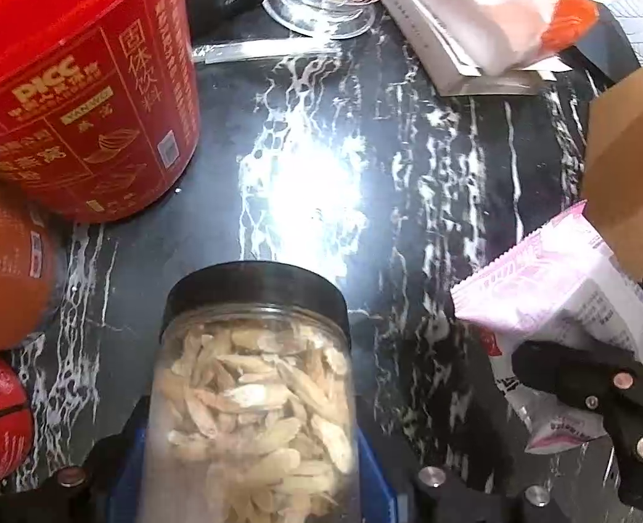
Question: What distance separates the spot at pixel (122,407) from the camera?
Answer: About 156 mm.

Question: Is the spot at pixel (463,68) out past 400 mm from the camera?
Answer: No.

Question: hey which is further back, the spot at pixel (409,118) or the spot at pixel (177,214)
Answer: The spot at pixel (409,118).

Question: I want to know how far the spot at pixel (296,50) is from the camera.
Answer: About 213 mm.

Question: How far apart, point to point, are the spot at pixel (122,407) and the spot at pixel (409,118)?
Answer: About 231 mm.

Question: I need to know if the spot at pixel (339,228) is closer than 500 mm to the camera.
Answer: Yes.

